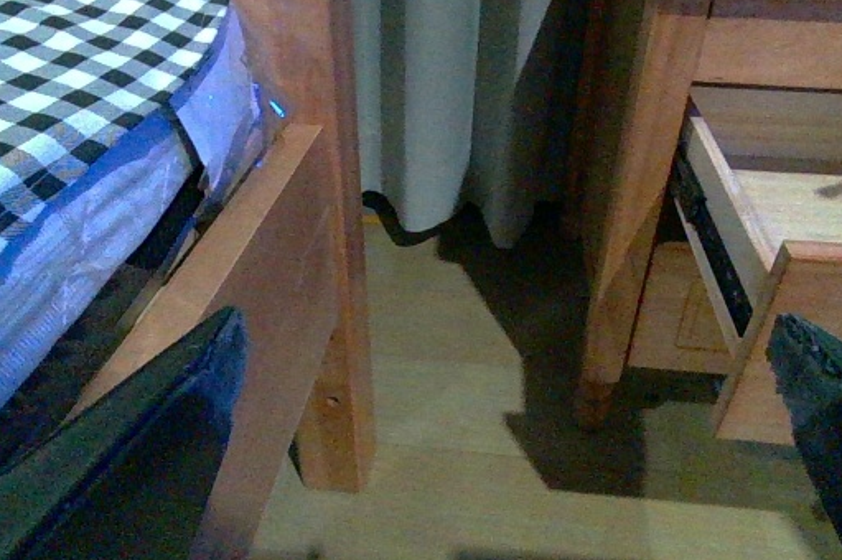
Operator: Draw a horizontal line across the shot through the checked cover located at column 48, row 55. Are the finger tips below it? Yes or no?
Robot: Yes.
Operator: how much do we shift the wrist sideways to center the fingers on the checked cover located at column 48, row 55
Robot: Should be 17.1 centimetres left.
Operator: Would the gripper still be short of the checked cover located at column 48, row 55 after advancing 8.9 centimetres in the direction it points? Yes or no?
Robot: Yes.
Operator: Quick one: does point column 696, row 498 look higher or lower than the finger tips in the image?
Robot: In the image, point column 696, row 498 appears lower than the finger tips.
